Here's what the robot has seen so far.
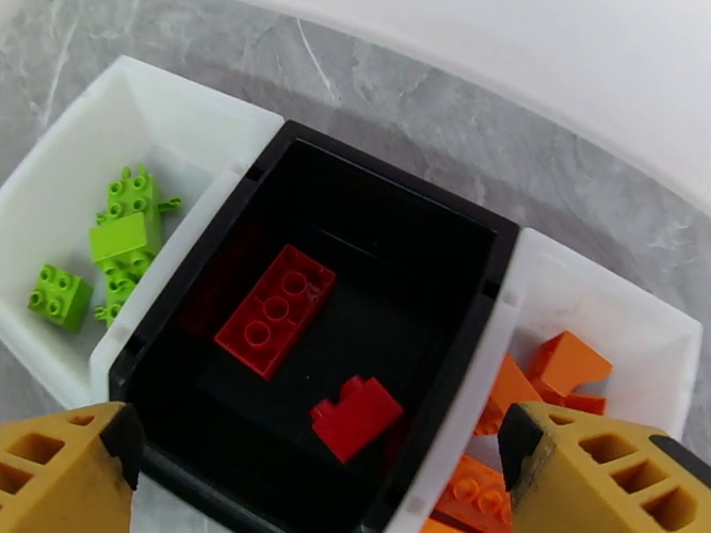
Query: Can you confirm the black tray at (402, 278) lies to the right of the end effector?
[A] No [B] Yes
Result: B
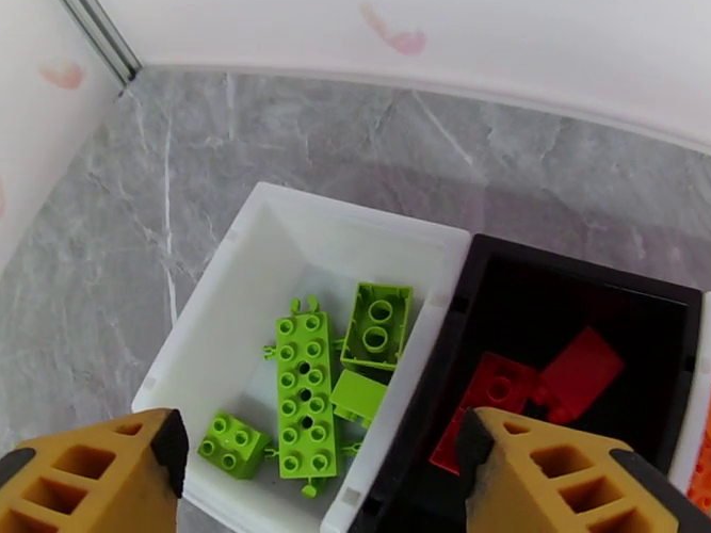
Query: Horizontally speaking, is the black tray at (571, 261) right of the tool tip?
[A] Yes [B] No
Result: A
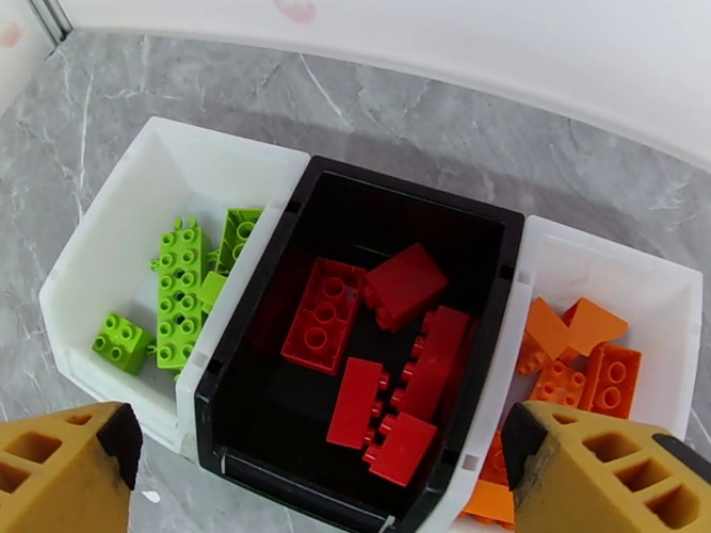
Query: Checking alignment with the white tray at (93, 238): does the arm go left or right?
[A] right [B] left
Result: B
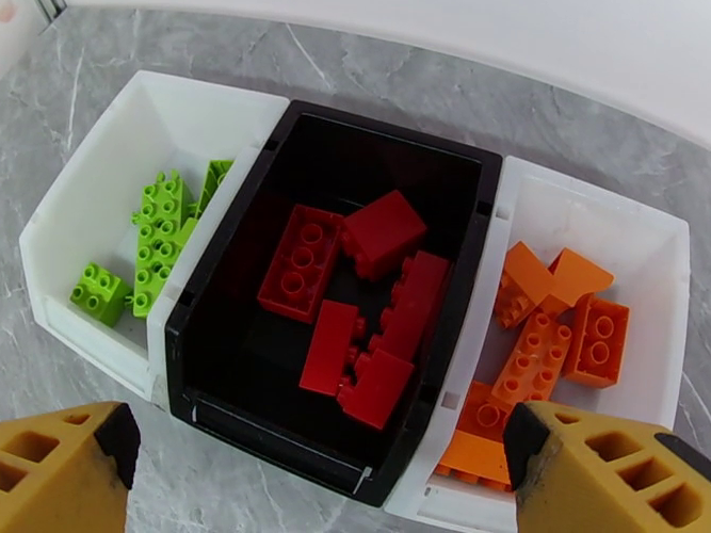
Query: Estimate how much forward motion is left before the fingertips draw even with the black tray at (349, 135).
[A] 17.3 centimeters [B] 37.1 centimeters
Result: A
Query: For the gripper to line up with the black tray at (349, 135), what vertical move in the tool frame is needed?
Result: Up by 1.1 centimeters
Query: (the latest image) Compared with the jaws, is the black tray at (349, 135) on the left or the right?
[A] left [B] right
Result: B
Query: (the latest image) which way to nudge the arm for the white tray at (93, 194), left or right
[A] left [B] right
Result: A
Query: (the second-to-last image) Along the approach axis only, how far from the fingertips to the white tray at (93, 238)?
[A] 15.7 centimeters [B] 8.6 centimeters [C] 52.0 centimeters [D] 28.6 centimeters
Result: A
